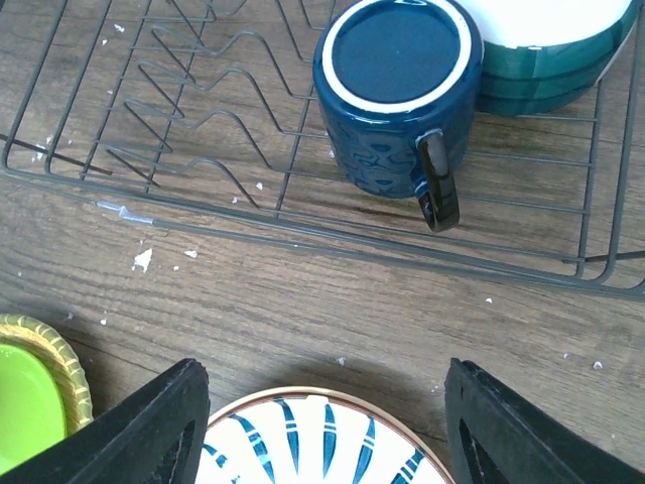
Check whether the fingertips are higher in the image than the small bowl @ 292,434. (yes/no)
yes
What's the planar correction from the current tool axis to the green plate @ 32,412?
left by 22.0 centimeters, then down by 16.9 centimeters
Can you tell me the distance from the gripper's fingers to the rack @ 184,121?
roughly 30.3 centimeters
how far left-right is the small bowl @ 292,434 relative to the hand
left by 2.0 centimeters
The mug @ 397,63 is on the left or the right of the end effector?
right
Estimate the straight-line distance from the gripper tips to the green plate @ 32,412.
roughly 30.9 centimeters
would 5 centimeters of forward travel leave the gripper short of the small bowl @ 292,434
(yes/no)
yes
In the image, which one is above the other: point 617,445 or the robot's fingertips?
the robot's fingertips
